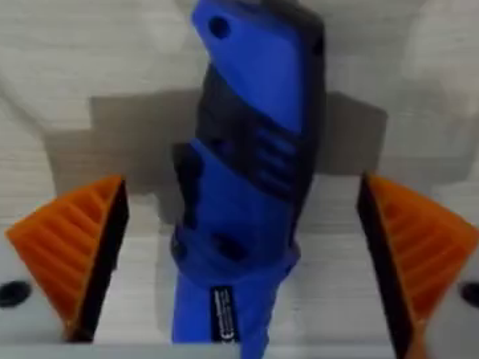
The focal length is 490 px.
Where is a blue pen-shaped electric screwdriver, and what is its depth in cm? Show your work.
Pixel: (244, 163)
Edges: (176, 171), (307, 189)
Size in the image = √((307 − 176)² + (189 − 171)²) = 132 px
True size ≈ 5.0 cm
Distance = focal length × true size ÷ size in the image = 490 × 5.0 ÷ 132 = 18.6 cm
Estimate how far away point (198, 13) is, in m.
0.15
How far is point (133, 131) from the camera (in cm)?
20.3
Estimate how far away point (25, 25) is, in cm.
17.6
